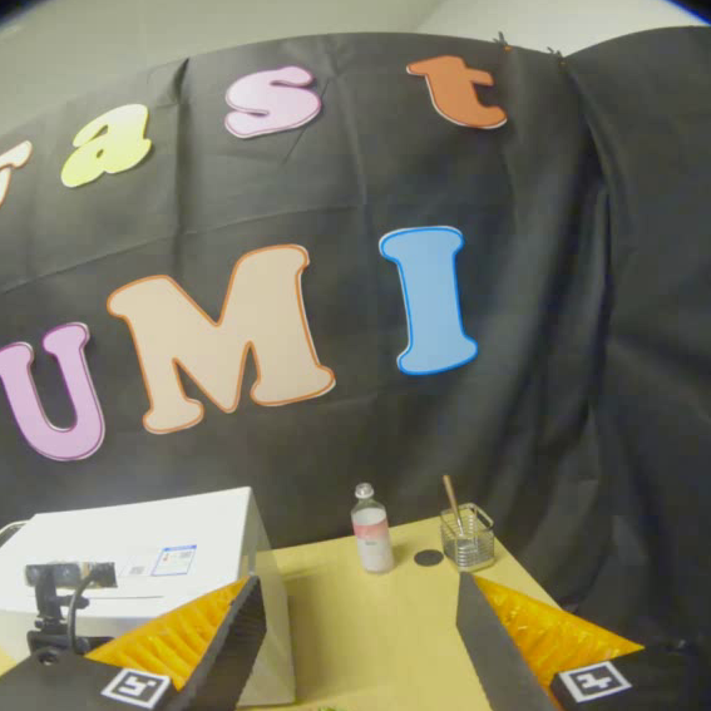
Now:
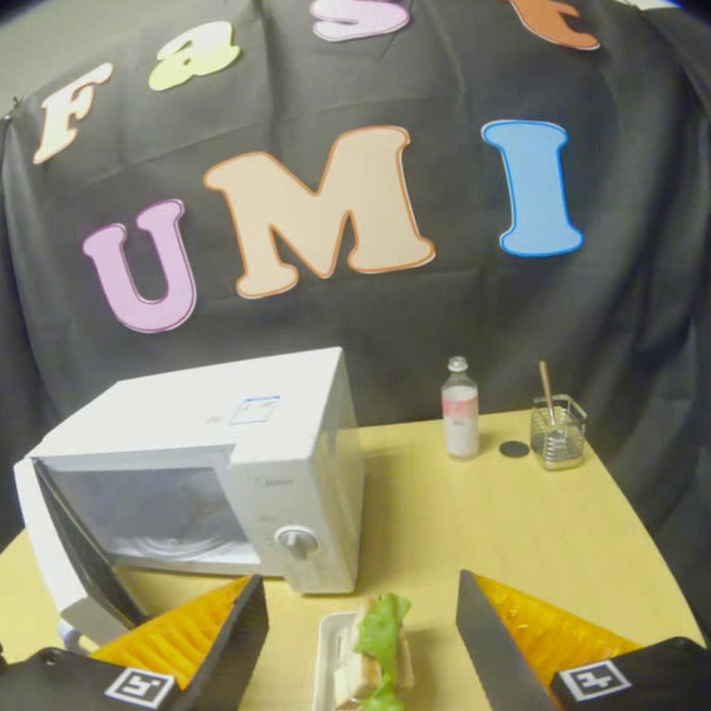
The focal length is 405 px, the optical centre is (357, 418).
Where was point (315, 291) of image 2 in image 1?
[220, 424]
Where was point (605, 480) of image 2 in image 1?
[518, 574]
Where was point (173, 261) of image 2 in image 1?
[80, 389]
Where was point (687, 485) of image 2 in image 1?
[606, 553]
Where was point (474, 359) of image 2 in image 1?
[379, 478]
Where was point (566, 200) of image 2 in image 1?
[460, 308]
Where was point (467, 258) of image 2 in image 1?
[366, 382]
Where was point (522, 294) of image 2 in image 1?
[421, 408]
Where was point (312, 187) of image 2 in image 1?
[214, 316]
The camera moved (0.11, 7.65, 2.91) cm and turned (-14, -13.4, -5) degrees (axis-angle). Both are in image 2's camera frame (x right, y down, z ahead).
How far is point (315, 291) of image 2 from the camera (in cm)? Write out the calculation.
In image 1: (220, 424)
Lens distortion: too large to triangulate
Depth ≈ 69.1 cm
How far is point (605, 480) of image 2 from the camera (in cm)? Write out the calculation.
In image 1: (518, 574)
Lens distortion: too large to triangulate
Depth ≈ 55.2 cm
